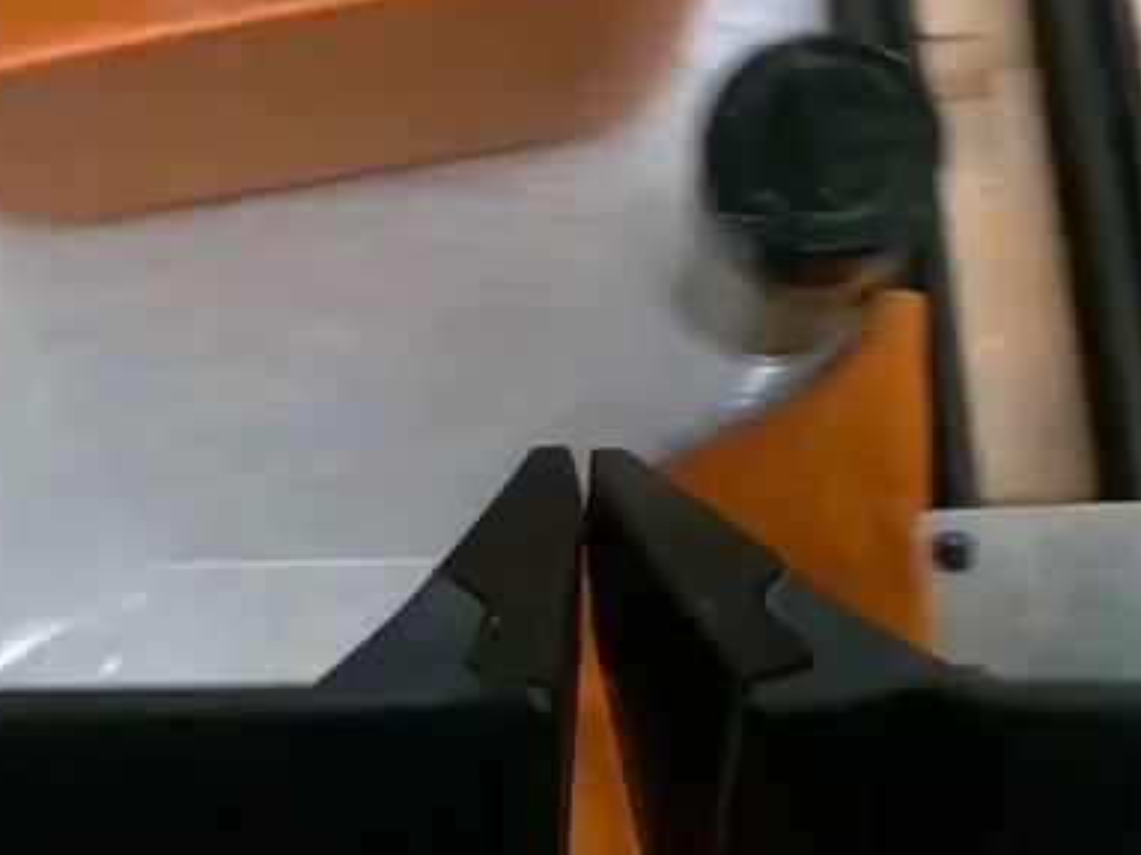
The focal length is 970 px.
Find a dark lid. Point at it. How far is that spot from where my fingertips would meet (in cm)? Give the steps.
Where the fingertips would meet: pixel (589, 488), depth ≈ 10.9 cm
Dark lid: pixel (820, 135), depth ≈ 17.8 cm
Ahead = object depth - fingertip depth = 17.8 - 10.9 = 6.9 cm
Right of the fingertips ≈ 5.0 cm
Down from the fingertips ≈ -5.3 cm
Straight-line distance = sqrt(ahead^2 + right^2 + down^2) = sqrt(6.9^2 + 5.0^2 + (-5.3)^2) = 10.0 cm
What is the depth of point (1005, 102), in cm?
26.6
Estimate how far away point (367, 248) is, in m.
0.294
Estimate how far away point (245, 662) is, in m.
0.273
